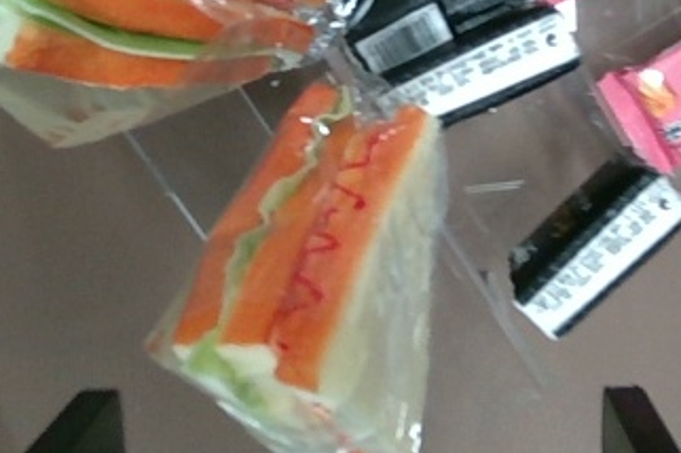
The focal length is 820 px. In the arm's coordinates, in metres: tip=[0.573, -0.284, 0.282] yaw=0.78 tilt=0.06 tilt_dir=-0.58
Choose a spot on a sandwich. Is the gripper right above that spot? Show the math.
Sandwich: at (318, 280)
Going straight down, the gripper lands at: (382, 276)
Error right in the image ≈ -0.016 m
Error up in the image ≈ 0.002 m
Image right, in the arm's axes = (cos(yaw), sin(yaw)) = (cos(0.78), sin(0.78)) = (0.711, 0.703)
Image up, in the arm's axes = (-sin(yaw), cos(yaw)) = (-0.703, 0.711)
Move = error right × image right + error up × image up = -0.016 × (0.711, 0.703) + 0.002 × (-0.703, 0.711) = (-0.013, -0.010) m
New position = tip + move = (0.573, -0.284) + (-0.013, -0.010) = (0.560, -0.294) m
Distance to move = √((-0.013)² + (-0.010)²) = 0.016 m
Lined up (within 0.02 m)? 0.016 < 0.02, so yes
